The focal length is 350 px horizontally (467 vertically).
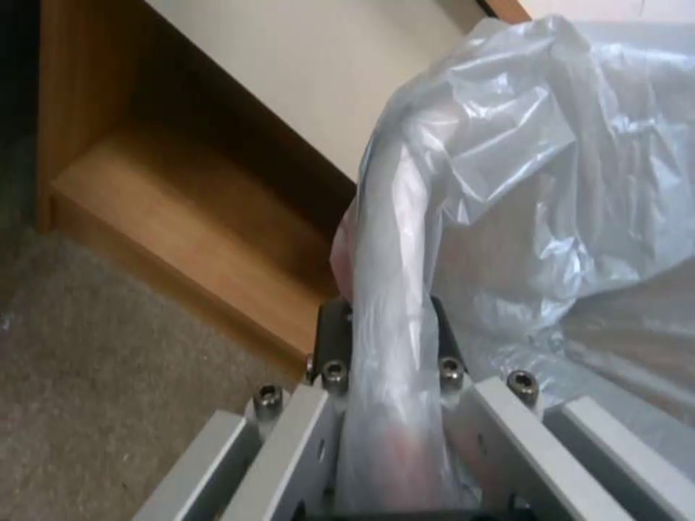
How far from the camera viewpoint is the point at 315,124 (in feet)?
1.024

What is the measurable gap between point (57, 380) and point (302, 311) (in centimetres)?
28.5

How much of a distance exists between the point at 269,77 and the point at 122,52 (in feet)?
0.770

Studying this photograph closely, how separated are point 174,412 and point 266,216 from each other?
243 mm

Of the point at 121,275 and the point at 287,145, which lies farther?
the point at 287,145

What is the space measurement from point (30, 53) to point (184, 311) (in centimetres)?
32.5

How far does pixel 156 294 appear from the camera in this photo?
456 mm

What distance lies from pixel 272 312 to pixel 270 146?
9.99 inches

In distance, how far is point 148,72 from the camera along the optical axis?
49.4 centimetres

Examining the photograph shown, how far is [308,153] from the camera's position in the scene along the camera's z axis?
0.651m

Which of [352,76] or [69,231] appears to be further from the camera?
[69,231]

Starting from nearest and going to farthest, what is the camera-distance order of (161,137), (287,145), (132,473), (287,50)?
(287,50)
(132,473)
(161,137)
(287,145)

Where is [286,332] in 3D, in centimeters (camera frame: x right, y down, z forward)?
(-8.2, 6.8, 48.2)

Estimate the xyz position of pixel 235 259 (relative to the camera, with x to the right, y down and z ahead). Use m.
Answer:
(-0.152, -0.007, 0.482)

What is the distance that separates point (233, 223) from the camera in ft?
1.655

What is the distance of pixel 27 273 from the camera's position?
1.270 feet

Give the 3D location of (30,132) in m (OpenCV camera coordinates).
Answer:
(-0.395, -0.126, 0.435)

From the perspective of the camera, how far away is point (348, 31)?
0.877 ft

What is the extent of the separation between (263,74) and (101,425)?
325 mm

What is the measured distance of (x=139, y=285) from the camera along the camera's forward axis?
1.476 feet

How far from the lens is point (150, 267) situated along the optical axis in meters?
0.439

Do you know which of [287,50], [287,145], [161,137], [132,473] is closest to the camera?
[287,50]

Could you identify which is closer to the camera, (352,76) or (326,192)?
(352,76)
